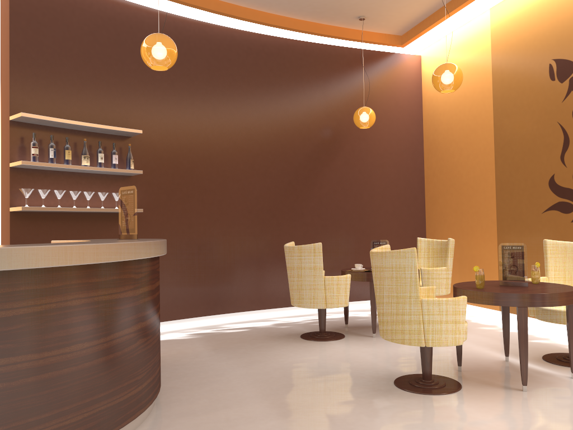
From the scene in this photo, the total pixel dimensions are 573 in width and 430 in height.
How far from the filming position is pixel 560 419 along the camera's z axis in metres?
2.93

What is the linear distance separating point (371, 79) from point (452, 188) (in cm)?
200

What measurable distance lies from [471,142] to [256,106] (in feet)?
9.52

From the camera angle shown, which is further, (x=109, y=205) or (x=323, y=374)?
(x=109, y=205)

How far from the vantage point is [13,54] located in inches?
187

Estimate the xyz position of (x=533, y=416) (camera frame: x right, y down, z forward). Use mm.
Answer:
(1485, 1212, 2982)

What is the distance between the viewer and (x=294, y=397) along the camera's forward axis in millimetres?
3412

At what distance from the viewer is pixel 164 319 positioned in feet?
19.1

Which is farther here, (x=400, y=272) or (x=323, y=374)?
(x=323, y=374)

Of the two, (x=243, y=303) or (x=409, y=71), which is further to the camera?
(x=409, y=71)

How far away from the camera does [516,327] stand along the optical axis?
5.58 m

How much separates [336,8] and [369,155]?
82.5 inches

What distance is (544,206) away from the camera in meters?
5.45

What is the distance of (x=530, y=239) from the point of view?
5.64 metres

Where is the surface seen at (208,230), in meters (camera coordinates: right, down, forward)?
(-0.98, 0.19, 6.21)

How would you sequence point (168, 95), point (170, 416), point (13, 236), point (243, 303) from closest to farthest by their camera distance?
point (170, 416) < point (13, 236) < point (168, 95) < point (243, 303)

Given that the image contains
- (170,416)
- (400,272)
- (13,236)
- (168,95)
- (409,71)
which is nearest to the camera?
(170,416)

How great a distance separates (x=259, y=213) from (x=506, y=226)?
121 inches

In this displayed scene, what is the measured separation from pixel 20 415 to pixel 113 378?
20.3 inches

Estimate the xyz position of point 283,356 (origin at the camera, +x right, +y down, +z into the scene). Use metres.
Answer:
(-0.03, 1.29, 4.52)

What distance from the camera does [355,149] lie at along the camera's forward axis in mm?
7232

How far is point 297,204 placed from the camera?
6.84 meters

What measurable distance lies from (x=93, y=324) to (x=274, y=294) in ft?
13.9
